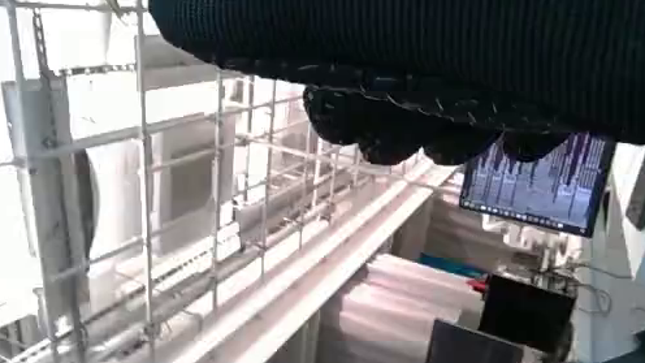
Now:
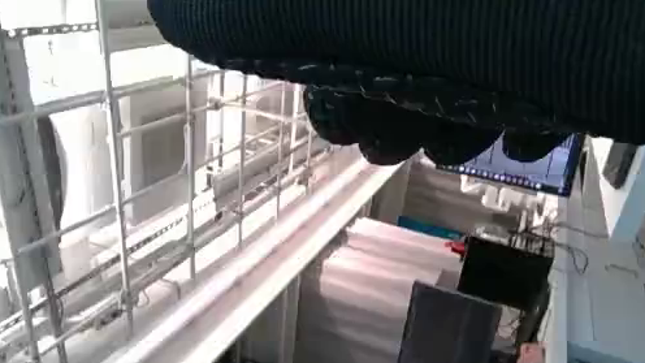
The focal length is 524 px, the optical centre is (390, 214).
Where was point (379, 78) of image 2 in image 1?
on the gripper
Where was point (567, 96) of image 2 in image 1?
on the gripper
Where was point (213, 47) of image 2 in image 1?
on the gripper
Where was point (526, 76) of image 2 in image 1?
on the gripper
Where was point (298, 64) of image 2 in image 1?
on the gripper
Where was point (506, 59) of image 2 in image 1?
on the gripper
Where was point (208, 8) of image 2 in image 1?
on the gripper
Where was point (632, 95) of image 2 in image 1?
on the gripper
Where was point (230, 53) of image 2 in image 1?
on the gripper
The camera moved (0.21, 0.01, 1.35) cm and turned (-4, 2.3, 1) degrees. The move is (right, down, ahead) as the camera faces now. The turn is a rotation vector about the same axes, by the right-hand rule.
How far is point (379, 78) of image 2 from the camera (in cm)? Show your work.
Same point in image 1: it moves with the camera, so can't triangulate
Depth ≈ 6.7 cm
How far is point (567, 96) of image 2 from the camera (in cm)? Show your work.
Same point in image 1: it moves with the camera, so can't triangulate
Depth ≈ 5.8 cm
